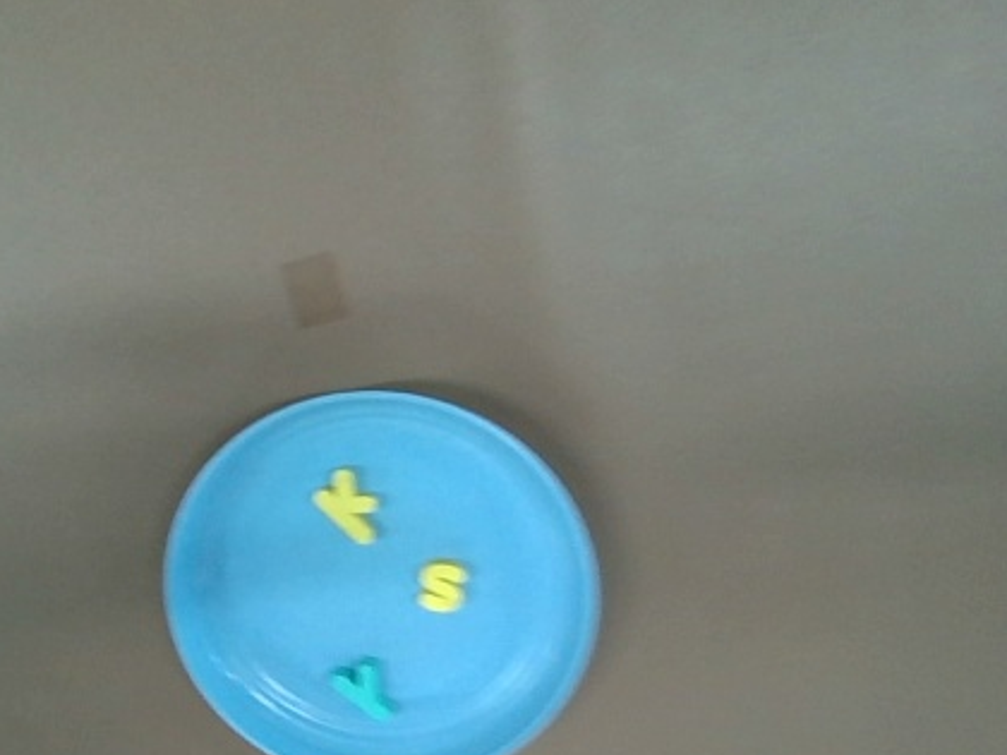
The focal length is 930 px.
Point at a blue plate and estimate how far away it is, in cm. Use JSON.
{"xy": [384, 576], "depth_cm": 44.2}
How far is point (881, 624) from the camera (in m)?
0.43
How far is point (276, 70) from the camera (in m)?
0.38
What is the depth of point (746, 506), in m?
0.42
